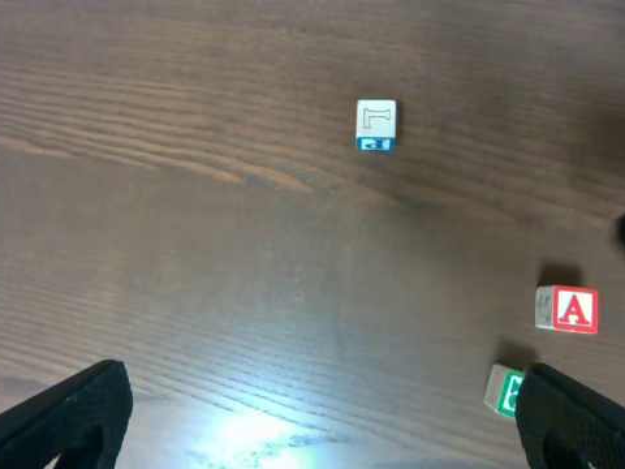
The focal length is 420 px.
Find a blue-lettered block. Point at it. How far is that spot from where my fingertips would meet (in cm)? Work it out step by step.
Where the fingertips would meet: pixel (315, 385), depth ≈ 9.5 cm
Blue-lettered block: pixel (375, 110), depth ≈ 32.3 cm
Ahead = object depth - fingertip depth = 32.3 - 9.5 = 22.8 cm
Right of the fingertips ≈ 4.4 cm
Down from the fingertips ≈ -12.9 cm
Total distance = √(ahead² + right² + down²) = √(22.8² + 4.4² + (-12.9)²) = 26.6 cm
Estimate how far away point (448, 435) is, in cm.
31.0
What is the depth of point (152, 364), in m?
0.338
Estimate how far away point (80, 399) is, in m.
0.077
